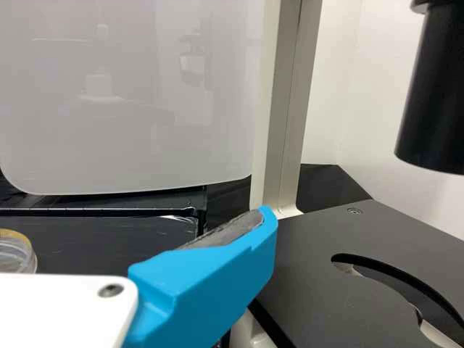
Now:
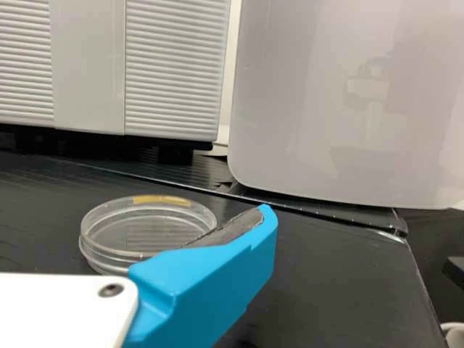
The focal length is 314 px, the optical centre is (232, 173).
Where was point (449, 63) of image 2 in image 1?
[211, 43]
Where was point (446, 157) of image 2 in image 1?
[232, 133]
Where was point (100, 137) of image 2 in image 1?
out of view
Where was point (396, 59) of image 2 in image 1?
[159, 41]
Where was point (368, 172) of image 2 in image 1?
[167, 157]
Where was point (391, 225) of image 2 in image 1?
[190, 206]
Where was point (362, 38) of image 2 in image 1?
[118, 20]
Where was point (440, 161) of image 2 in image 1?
[228, 137]
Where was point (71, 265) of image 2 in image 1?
out of view
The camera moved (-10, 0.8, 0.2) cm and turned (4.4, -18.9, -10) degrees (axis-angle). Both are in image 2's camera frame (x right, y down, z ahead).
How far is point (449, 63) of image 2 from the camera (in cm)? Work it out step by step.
Same point in image 1: (211, 43)
Lens distortion: small
Corrected for the turn = (211, 43) rotated by (-4.4, 18.9, 10) degrees = (337, 73)
Parallax in x = 337 - 449 = -112 px
Pixels from centre = 337 - 232 = 105 px
Depth = (focal length * move right - pixels from centre * move ahead) / parallax = (314 * (-10) - 105 * 0.2) / (-112) = (-3140 - 21) / (-112) = -3161 / (-112) = 28.2 cm
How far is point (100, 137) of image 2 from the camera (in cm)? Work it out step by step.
Same point in image 1: out of view, so can't triangulate
Estimated depth ~ 45.0 cm
